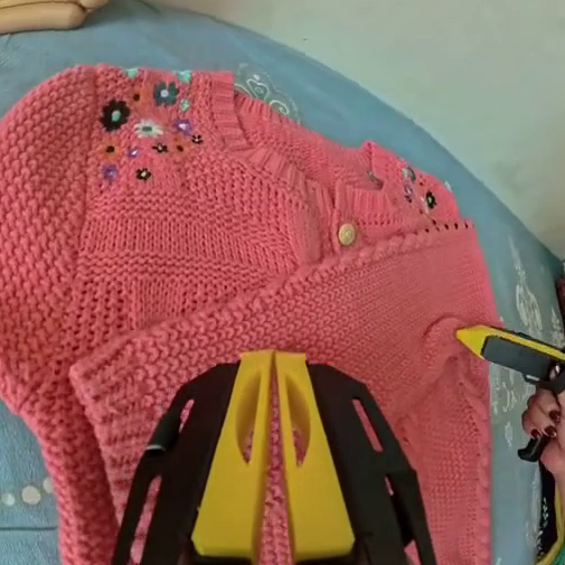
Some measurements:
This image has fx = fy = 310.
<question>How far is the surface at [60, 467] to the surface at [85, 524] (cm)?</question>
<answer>3.2 cm</answer>
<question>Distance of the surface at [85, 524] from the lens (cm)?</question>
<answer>10.2 cm</answer>
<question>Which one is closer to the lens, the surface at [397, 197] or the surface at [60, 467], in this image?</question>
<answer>The surface at [60, 467]</answer>
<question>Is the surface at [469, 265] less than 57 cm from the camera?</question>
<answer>Yes</answer>
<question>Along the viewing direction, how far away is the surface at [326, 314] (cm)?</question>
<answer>22.4 cm</answer>
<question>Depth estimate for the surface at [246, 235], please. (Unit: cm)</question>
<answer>23.8 cm</answer>
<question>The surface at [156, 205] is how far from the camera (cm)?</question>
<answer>20.7 cm</answer>
